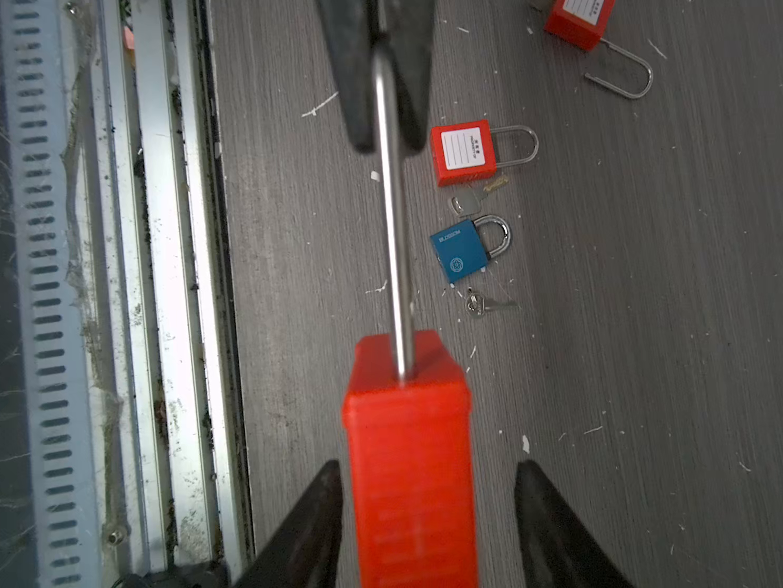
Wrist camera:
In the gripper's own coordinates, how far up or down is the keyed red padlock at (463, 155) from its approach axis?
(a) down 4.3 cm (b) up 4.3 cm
b
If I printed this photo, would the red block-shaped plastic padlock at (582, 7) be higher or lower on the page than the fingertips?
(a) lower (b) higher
b
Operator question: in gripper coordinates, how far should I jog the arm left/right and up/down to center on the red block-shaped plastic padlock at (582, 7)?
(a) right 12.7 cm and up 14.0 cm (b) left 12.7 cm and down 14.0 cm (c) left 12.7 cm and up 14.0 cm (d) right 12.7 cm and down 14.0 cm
a
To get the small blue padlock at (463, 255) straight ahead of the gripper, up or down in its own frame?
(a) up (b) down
b
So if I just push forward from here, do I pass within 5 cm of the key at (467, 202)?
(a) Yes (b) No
a
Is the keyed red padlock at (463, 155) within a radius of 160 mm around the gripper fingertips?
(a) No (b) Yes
a
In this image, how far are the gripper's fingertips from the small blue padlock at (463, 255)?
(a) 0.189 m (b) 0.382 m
a
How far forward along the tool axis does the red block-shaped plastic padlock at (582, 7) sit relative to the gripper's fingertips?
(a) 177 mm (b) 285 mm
b
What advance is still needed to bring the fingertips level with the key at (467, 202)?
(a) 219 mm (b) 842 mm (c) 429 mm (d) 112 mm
a
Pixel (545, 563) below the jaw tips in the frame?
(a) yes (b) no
a
